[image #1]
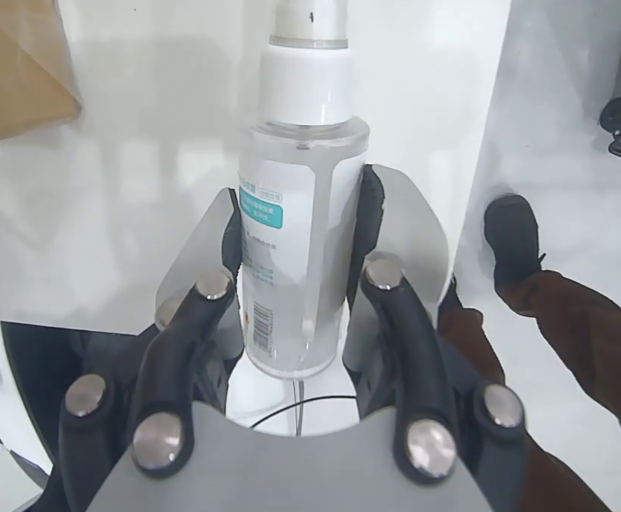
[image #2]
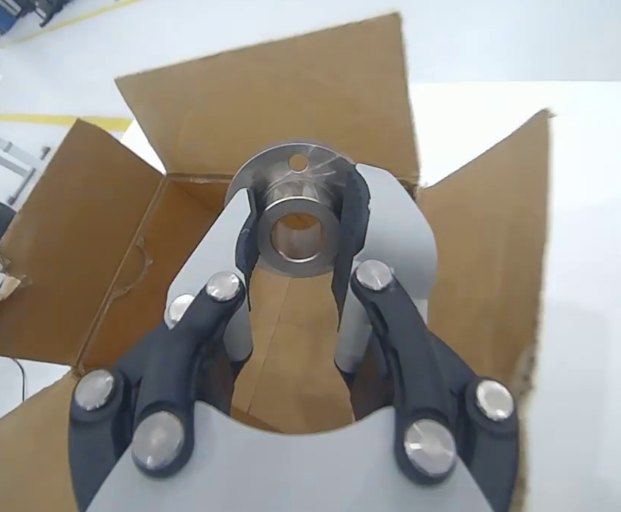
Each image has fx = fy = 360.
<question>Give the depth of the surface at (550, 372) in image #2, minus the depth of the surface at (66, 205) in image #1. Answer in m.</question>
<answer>0.166</answer>
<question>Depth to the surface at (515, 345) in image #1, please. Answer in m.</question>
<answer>1.005</answer>
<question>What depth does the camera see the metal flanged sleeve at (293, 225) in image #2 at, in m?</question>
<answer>0.128</answer>
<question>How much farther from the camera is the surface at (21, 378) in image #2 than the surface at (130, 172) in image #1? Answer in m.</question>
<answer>1.474</answer>
